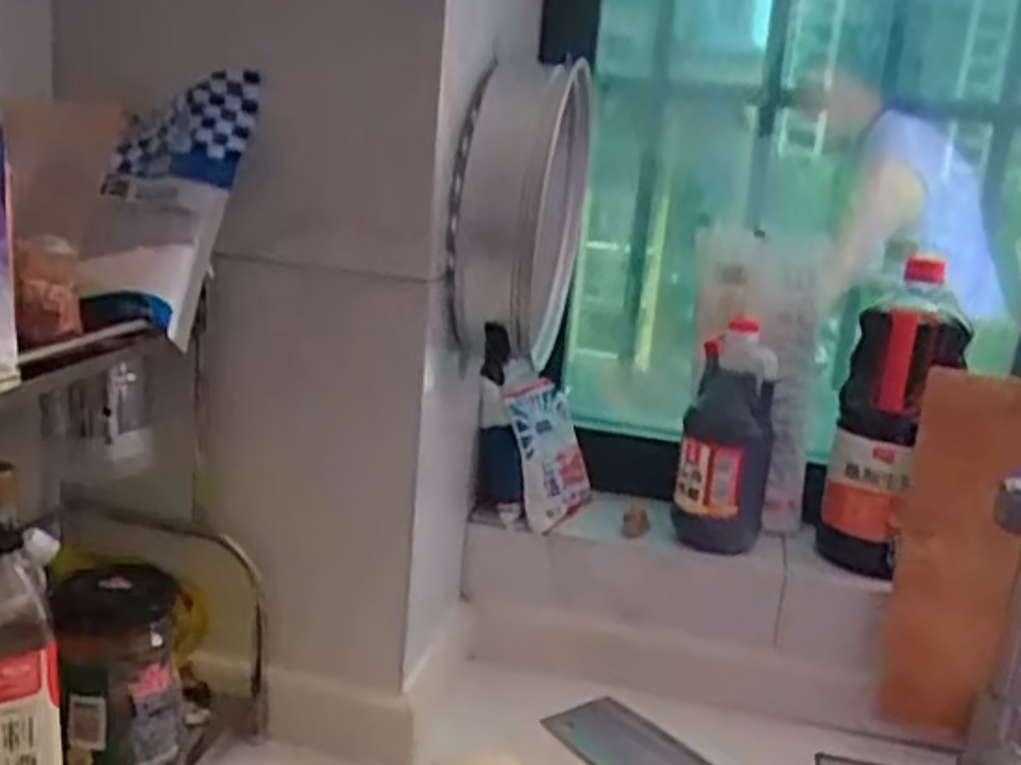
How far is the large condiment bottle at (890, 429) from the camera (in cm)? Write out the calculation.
Edges: (935, 256), (851, 570)
Physical span ≈ 29.3 cm
Span in the image = √((935 - 851)² + (570 - 256)²) = 325 px
Focal length ≈ 1060 px
Depth = focal length · physical span / span in the image = 1060 · 29.3 / 325 = 95.6 cm
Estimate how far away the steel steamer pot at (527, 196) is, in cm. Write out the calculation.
Edges: (578, 59), (538, 370)
Physical span ≈ 27.0 cm
Span in the image = √((578 - 538)² + (370 - 59)²) = 314 px
Depth = focal length · physical span / span in the image = 1060 · 27.0 / 314 = 91.1 cm
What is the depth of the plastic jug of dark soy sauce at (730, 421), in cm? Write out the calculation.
Edges: (742, 317), (711, 553)
Physical span ≈ 22.1 cm
Span in the image = √((742 - 711)² + (553 - 317)²) = 238 px
Depth = focal length · physical span / span in the image = 1060 · 22.1 / 238 = 98.4 cm
